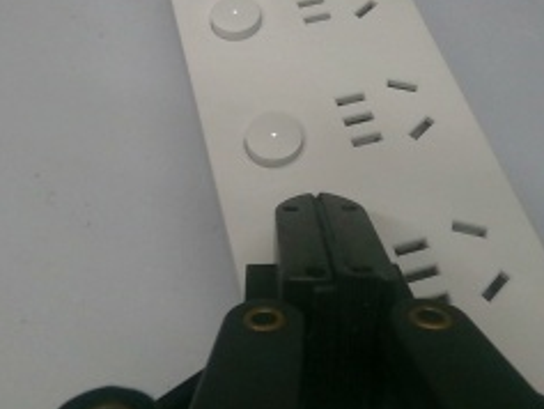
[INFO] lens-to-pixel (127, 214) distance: 16 centimetres
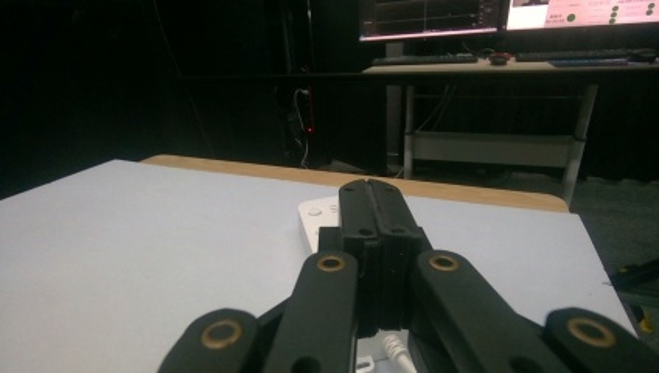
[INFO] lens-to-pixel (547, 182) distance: 210 centimetres
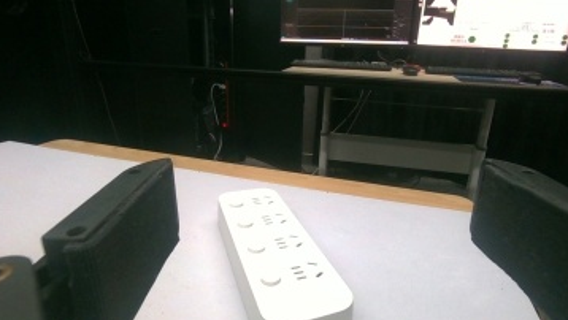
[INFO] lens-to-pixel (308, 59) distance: 188 centimetres
